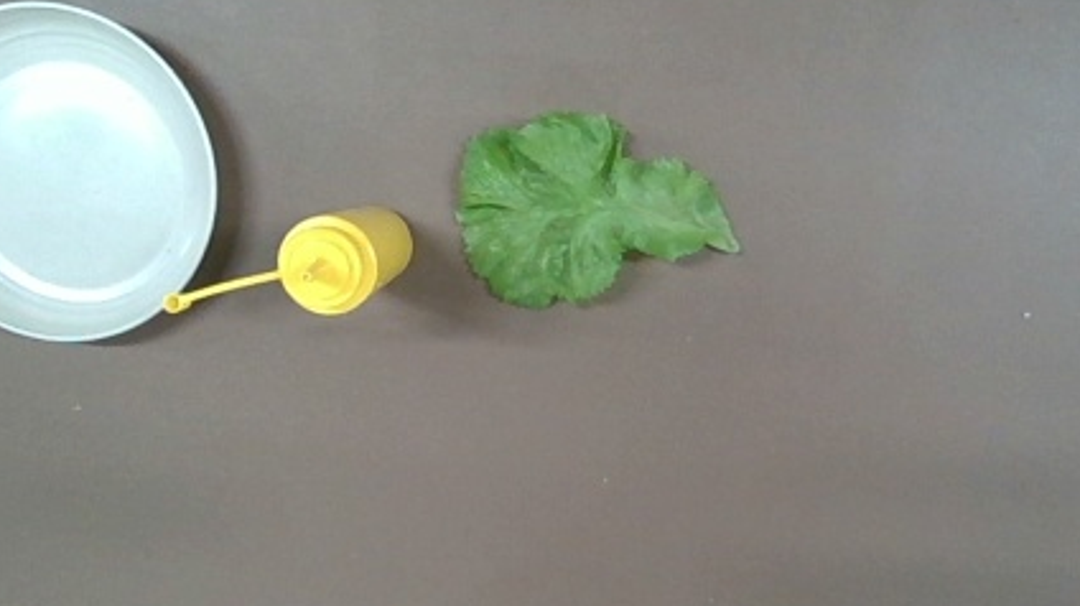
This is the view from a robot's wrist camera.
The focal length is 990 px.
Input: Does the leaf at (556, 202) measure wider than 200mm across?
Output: no
